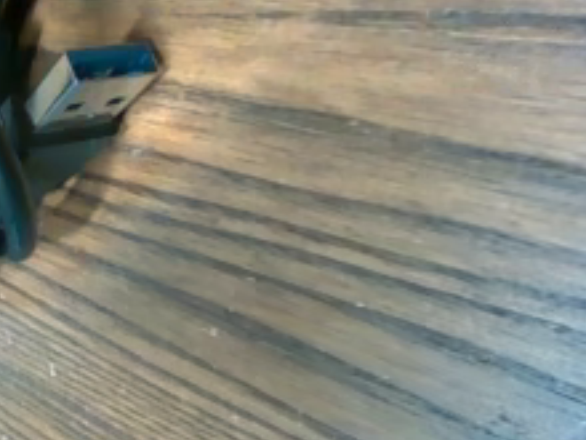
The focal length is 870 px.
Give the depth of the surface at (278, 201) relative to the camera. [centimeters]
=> The surface at (278, 201) sits about 10.0 cm away.
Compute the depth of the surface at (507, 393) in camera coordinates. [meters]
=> That's 0.093 m.
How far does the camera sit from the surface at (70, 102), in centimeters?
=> Roughly 10.0 cm from the viewpoint.
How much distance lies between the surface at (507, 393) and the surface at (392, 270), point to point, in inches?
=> Looks like 0.6 in.
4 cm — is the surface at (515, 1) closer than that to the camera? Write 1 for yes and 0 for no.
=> 0
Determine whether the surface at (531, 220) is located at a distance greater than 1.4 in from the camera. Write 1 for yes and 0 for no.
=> 1
